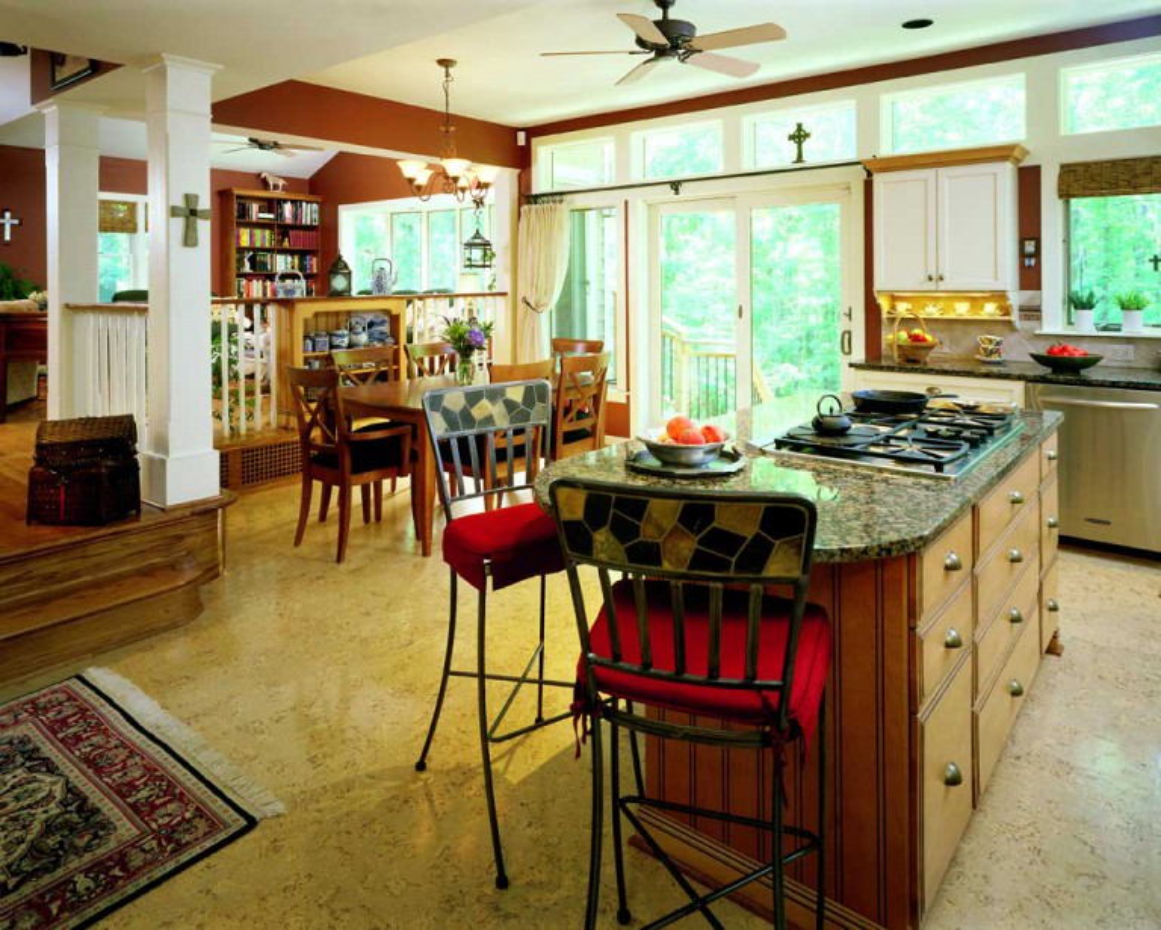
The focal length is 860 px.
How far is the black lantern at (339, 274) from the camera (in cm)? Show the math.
Endpoints: (338, 252), (338, 296)
Actual size ≈ 34.6 cm
Size in the image = 296 − 252 = 44 px
Distance from the camera = focal length × actual size ÷ size in the image = 860 × 34.6 ÷ 44 = 676.3 cm
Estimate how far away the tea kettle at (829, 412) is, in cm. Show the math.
Endpoints: (831, 393), (831, 437)
Actual size ≈ 12.3 cm
Size in the image = 437 − 393 = 44 px
Distance from the camera = focal length × actual size ÷ size in the image = 860 × 12.3 ÷ 44 = 240.4 cm
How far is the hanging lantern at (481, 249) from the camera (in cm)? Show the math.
Endpoints: (478, 228), (478, 269)
Actual size ≈ 35.8 cm
Size in the image = 269 − 228 = 41 px
Distance from the camera = focal length × actual size ÷ size in the image = 860 × 35.8 ÷ 41 = 750.9 cm
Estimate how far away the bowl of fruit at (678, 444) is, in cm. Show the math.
Endpoints: (640, 437), (728, 437)
Actual size ≈ 21.7 cm
Size in the image = 728 − 640 = 88 px
Distance from the camera = focal length × actual size ÷ size in the image = 860 × 21.7 ÷ 88 = 212.1 cm
